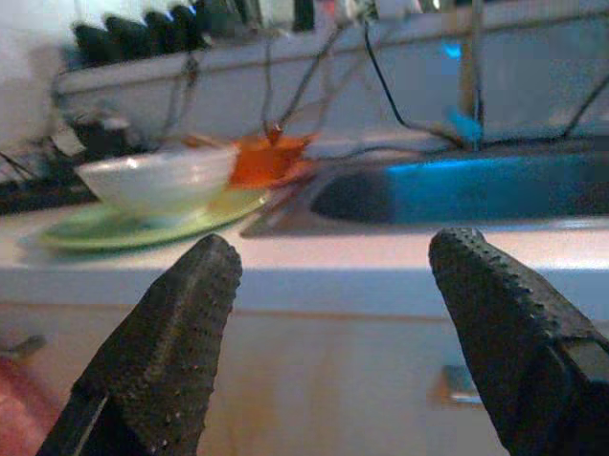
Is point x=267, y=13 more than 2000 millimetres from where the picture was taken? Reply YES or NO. NO
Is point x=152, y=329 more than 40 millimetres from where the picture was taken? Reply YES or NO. YES
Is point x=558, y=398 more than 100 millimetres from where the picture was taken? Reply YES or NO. NO
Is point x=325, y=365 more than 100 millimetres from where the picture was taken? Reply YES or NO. YES
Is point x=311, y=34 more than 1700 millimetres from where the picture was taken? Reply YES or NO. NO
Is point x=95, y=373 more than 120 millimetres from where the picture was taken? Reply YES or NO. NO
